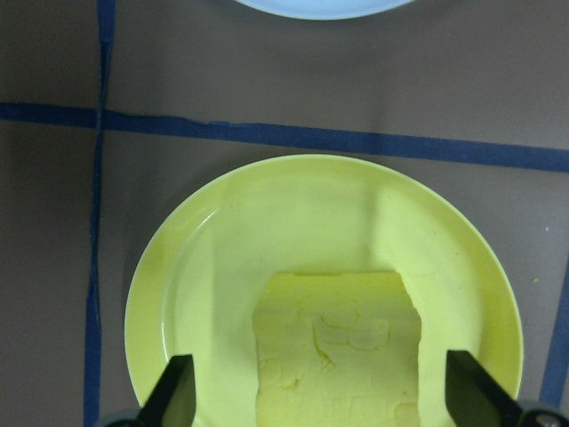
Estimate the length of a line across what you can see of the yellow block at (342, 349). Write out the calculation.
True span ≈ 6.5 cm
Endpoints: (257, 349), (418, 349)
Apparent span = 418 − 257 = 161 px
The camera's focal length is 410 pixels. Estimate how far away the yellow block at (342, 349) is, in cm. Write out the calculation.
Distance from the camera = focal length × true span ÷ apparent span = 410 × 6.5 ÷ 161 = 16.6 cm
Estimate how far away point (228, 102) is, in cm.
21.0
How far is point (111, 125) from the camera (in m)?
0.22
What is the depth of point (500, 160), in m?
0.20
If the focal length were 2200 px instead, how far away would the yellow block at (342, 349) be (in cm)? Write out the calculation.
Distance from the camera = focal length × true span ÷ apparent span = 2200 × 6.5 ÷ 161 = 88.8 cm
